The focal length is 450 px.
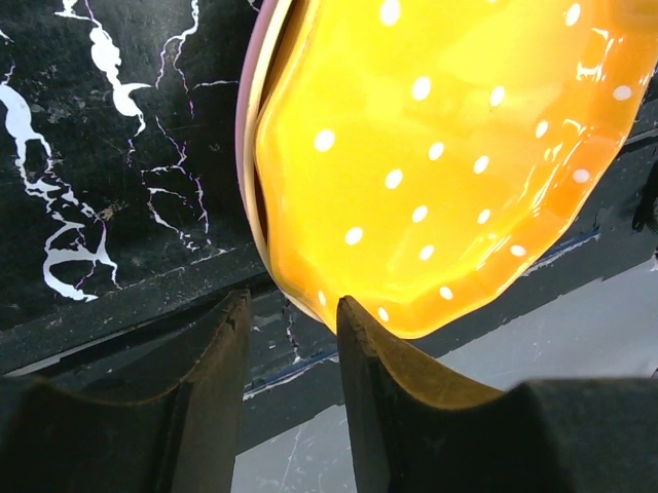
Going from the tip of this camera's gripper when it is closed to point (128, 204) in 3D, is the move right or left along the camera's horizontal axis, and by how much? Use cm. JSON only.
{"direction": "left", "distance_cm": 6.4}

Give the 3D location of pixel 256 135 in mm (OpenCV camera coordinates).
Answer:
(-20, -31, 121)

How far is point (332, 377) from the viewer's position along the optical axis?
285 millimetres

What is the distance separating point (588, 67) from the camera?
0.675 ft

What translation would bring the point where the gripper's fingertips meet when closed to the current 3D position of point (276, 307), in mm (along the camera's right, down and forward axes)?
(-16, 13, 87)

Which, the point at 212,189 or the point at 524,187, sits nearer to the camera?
the point at 212,189

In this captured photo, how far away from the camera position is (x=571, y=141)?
0.227 meters

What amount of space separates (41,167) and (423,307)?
17.4 cm

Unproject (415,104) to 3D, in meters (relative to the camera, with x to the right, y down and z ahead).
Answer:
(0.031, -0.052, 0.164)

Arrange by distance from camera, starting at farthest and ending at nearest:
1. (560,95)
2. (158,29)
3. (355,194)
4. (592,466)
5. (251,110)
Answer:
1. (560,95)
2. (355,194)
3. (158,29)
4. (251,110)
5. (592,466)

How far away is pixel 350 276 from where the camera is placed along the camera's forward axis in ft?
0.633

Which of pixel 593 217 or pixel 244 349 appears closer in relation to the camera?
pixel 244 349

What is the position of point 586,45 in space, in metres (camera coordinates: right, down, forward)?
(0.111, -0.087, 0.198)

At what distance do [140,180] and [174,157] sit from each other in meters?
0.015

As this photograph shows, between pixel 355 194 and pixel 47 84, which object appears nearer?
pixel 47 84

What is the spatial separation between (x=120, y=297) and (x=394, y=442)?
158mm

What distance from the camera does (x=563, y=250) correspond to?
0.339 meters

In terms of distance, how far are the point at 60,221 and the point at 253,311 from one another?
0.341 feet

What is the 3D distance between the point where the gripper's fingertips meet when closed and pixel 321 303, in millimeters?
24

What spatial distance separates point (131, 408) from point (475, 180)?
18.7 cm

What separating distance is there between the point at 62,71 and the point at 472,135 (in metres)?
0.153

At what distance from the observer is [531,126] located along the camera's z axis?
0.207 m

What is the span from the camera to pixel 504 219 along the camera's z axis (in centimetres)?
23.3

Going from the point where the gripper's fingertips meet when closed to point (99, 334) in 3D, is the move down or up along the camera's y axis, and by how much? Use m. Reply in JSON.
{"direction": "down", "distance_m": 0.021}

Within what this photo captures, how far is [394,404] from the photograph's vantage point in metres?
0.067

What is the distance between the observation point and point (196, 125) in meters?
0.163

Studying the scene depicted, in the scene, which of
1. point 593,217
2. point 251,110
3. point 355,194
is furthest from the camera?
point 593,217
